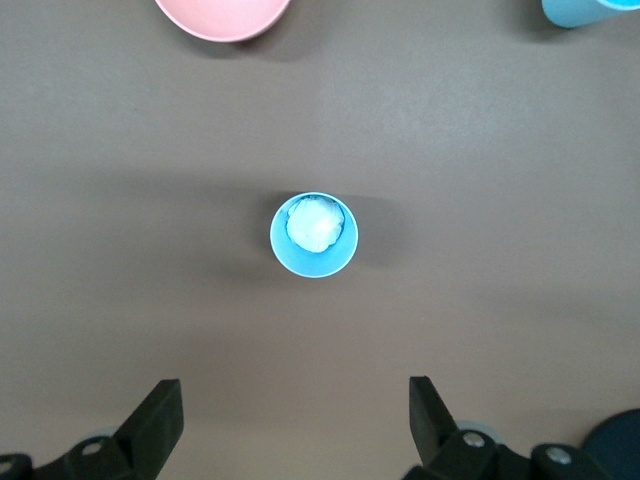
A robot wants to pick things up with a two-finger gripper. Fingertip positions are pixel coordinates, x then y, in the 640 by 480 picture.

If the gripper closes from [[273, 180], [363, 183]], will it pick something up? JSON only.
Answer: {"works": false, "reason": "slips"}

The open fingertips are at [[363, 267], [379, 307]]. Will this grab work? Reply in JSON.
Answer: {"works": false, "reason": "misses"}

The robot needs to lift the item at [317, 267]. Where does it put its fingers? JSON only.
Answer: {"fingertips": [[269, 245], [362, 247]]}

